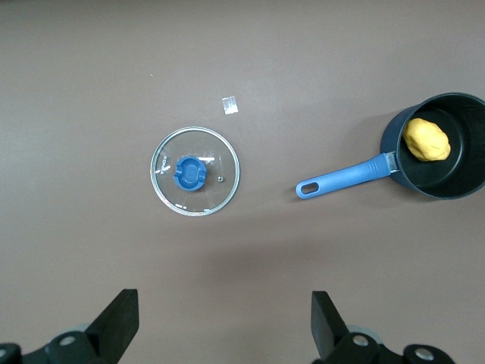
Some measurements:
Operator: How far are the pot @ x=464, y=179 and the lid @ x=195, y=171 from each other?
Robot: That's roughly 0.470 m.
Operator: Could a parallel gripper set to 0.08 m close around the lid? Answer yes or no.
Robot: no
